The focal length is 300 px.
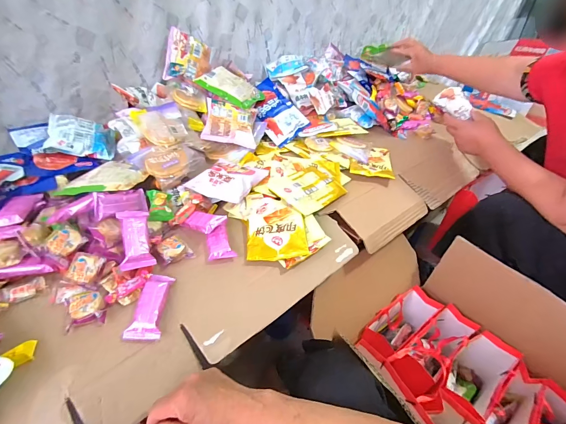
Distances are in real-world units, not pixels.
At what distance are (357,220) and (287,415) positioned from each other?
15.29 inches

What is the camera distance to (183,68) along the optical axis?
0.701 m

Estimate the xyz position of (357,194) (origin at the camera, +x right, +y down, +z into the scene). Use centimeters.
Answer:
(15.9, -3.7, 65.0)

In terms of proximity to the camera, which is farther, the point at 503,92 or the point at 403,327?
the point at 503,92

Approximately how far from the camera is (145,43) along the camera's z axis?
68.8cm

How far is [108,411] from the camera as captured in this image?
14.28 inches

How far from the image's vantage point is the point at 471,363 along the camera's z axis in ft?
2.623

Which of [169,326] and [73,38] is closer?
[169,326]

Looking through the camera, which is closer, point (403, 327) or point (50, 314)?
point (50, 314)

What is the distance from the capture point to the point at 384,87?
0.957m

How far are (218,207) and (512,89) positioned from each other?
874mm

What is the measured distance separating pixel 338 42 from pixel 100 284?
3.504ft

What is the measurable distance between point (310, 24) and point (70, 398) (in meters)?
1.074

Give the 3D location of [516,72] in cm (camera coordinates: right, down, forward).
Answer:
(63.8, -38.1, 83.0)

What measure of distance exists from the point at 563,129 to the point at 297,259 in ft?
2.491

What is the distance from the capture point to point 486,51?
6.054 ft

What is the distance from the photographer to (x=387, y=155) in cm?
77.1

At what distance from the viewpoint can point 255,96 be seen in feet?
2.483

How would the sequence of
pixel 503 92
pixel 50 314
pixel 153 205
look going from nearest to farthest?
pixel 50 314
pixel 153 205
pixel 503 92

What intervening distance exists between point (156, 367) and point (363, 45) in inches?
48.98

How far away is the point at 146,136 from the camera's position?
59.6cm

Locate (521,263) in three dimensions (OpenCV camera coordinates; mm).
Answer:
(486, 104, 617)

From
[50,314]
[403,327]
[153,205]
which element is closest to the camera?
[50,314]
